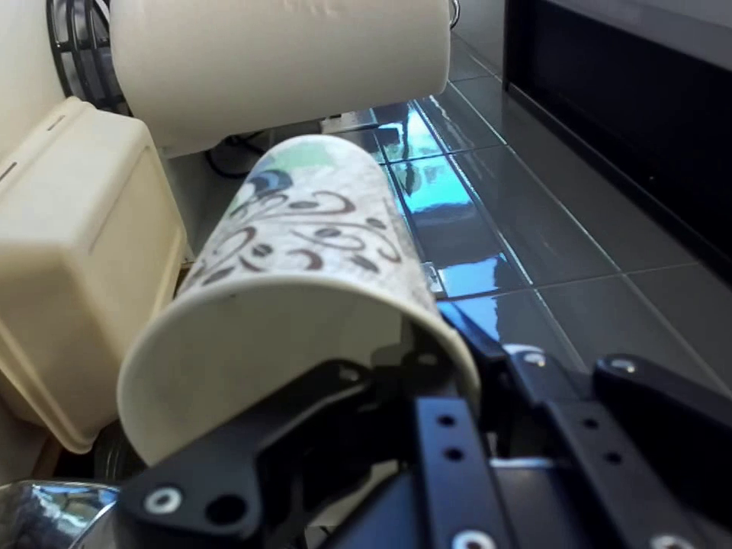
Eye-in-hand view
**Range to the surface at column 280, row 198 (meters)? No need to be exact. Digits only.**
0.16

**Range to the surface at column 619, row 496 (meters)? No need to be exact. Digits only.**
0.08

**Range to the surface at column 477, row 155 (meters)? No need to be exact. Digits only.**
1.06

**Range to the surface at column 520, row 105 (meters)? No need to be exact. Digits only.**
1.16

